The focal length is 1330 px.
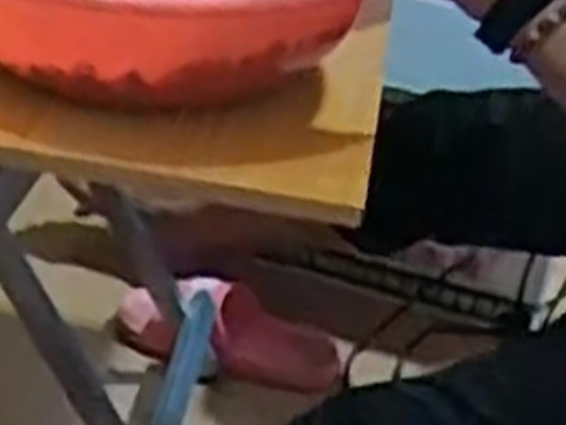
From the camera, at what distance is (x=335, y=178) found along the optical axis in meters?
0.83

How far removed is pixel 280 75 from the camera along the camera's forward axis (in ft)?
2.75

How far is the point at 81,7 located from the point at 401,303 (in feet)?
2.71

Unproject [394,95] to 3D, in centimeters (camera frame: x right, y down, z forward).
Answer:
(10.6, -11.3, 130.6)

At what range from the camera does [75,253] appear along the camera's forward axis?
1.61 m

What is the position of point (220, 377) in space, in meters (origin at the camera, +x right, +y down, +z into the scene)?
(-0.065, 0.168, 1.376)

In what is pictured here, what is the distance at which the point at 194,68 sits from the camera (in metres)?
0.79

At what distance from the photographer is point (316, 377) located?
146.1 cm

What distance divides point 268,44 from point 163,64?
0.07 metres

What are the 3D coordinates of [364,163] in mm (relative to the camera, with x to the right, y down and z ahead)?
(50, -31, 841)

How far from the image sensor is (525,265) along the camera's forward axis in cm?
145.1

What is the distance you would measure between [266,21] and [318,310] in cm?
75.5

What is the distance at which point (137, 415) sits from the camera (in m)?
1.37

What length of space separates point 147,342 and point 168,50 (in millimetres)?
689

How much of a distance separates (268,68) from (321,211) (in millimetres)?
95

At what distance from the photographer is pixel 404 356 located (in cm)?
148.5

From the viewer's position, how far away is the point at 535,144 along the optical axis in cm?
125.5

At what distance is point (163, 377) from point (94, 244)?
25.9 cm
